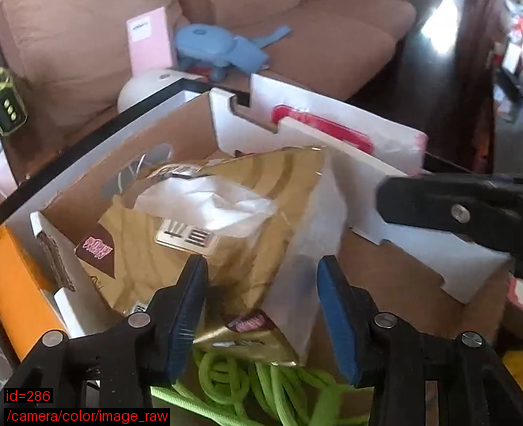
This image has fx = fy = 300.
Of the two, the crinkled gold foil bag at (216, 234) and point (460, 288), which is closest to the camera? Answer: The crinkled gold foil bag at (216, 234) sits closer.
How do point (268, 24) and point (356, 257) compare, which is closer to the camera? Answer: That would be point (356, 257).
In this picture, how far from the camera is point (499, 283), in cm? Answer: Roughly 12.2 centimetres.
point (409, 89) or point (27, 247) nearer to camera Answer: I'd say point (27, 247).
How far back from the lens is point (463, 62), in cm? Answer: Maybe 148.1 centimetres.
